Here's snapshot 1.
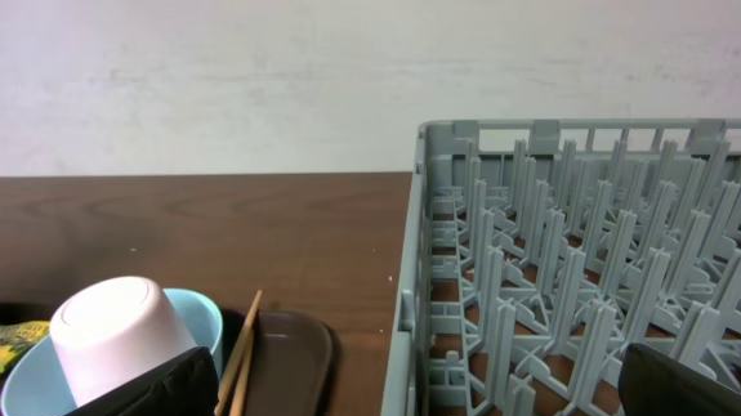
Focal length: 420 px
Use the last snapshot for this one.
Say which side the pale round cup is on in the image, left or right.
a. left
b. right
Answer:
a
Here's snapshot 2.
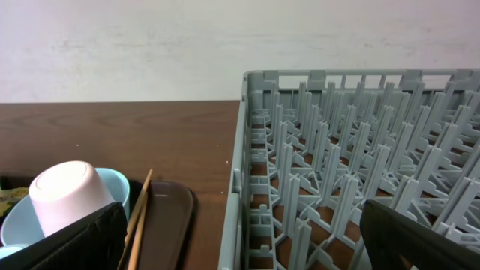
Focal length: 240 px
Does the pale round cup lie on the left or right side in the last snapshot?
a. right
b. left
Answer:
b
